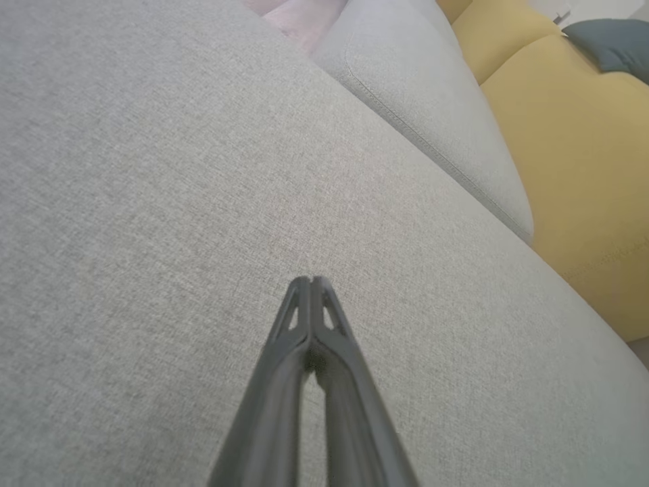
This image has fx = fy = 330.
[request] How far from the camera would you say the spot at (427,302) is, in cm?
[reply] 22.1
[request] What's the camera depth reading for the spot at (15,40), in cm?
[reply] 14.9
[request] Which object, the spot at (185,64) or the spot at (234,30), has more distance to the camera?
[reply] spot at (234,30)
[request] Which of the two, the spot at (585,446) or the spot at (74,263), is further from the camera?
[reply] spot at (585,446)
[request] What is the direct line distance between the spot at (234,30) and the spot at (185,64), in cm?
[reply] 9.9
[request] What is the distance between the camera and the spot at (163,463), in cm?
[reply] 10.3
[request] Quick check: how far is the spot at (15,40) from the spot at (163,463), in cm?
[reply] 20.3
